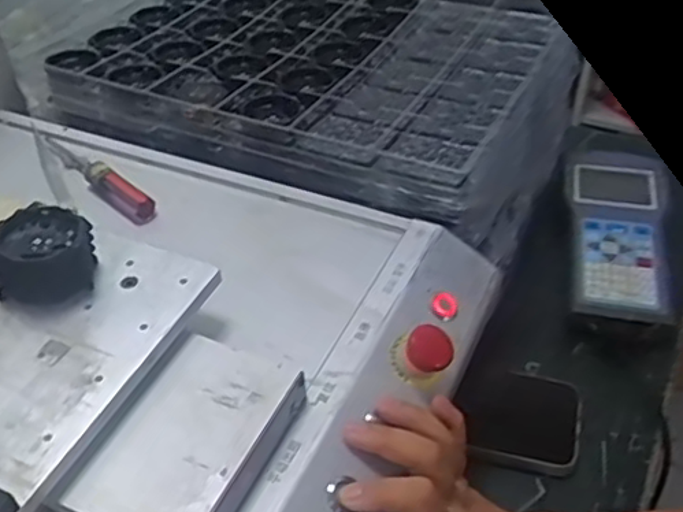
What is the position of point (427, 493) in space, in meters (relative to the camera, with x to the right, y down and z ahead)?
(0.045, 0.124, 0.397)

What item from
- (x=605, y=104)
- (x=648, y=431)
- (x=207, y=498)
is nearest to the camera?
(x=207, y=498)

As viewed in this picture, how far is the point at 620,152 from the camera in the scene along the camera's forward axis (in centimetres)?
75.7

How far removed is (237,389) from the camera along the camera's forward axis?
0.42m

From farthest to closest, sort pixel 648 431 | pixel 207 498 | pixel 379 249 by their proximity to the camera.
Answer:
pixel 648 431 > pixel 379 249 > pixel 207 498

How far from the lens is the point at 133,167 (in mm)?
598

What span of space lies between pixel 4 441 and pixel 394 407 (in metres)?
0.20

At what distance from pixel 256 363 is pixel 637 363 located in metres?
0.34

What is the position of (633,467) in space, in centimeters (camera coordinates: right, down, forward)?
(21.0, 15.2, 54.7)

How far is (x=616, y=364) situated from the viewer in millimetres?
609

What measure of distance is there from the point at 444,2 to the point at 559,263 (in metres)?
0.26

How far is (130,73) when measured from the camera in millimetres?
645

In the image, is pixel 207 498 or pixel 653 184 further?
pixel 653 184

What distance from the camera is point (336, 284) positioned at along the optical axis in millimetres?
498

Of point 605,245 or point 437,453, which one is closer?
point 437,453

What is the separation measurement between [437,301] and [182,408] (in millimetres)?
176

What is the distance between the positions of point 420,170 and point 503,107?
4.08 inches

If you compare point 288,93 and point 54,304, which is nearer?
point 54,304

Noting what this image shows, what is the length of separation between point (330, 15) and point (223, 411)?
16.28 inches

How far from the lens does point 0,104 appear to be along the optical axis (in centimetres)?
67.9

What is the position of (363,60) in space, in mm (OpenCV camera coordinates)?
(18, -159, 618)

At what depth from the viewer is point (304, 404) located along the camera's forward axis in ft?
1.41

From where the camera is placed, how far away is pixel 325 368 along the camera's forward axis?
1.474 ft
